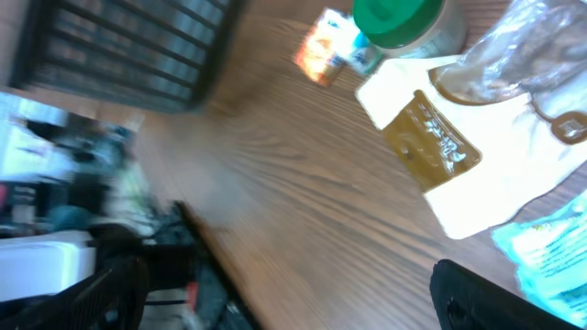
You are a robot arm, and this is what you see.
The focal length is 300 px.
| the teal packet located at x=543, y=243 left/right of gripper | Right |
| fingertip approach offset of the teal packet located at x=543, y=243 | 7 cm |
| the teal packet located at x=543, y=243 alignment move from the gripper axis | Right: 15 cm; down: 4 cm |
